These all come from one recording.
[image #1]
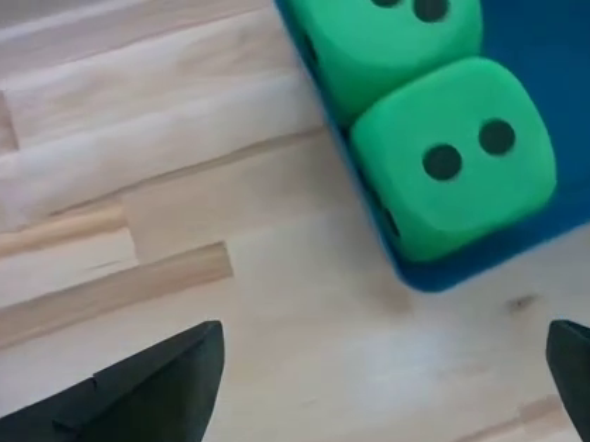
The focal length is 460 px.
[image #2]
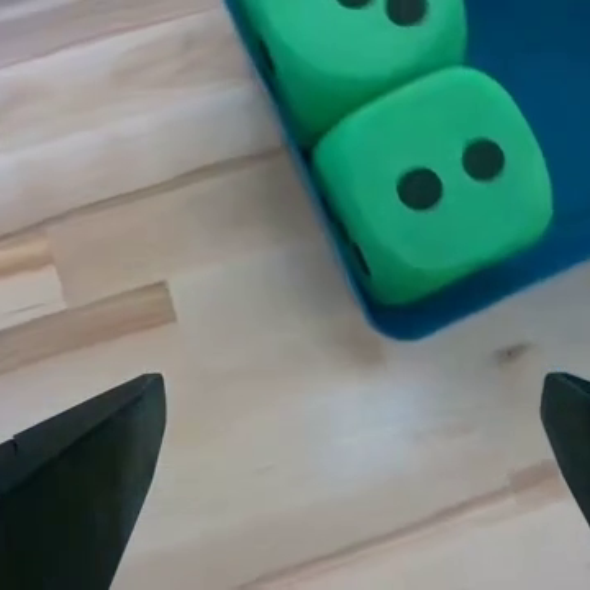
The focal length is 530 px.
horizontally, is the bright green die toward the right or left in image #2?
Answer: right
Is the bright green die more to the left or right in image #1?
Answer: right
